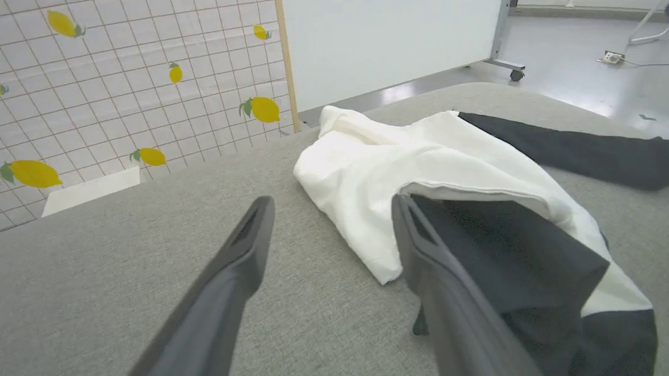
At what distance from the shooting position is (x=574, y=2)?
280.0 cm

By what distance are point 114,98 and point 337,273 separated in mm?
745

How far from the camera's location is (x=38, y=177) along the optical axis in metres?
0.679

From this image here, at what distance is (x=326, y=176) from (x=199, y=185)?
0.523ft

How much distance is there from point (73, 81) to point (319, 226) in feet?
2.364

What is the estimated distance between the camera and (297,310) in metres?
0.208

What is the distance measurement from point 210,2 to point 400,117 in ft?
1.827

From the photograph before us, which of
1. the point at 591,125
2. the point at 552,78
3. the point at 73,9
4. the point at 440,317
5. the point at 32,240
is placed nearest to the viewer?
the point at 440,317

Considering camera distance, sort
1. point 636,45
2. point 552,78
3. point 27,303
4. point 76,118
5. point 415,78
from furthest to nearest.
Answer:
1. point 636,45
2. point 552,78
3. point 415,78
4. point 76,118
5. point 27,303

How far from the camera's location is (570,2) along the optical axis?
2.812m

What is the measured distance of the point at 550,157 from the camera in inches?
13.14

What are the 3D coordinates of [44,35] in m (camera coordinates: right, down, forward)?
(-0.592, -0.311, 0.556)

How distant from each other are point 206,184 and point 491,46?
1.630 meters

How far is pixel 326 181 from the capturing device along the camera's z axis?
26.9cm

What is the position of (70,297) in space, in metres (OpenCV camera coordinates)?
(-0.209, 0.087, 0.222)

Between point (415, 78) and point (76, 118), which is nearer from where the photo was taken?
point (76, 118)

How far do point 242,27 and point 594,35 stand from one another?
259.8 centimetres

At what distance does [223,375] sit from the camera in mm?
64

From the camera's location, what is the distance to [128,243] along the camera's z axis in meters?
0.266

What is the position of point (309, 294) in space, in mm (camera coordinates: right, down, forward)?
(-19, 77, 217)

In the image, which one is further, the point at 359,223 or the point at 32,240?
the point at 32,240

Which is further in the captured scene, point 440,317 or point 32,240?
point 32,240

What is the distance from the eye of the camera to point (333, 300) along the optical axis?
0.700 feet
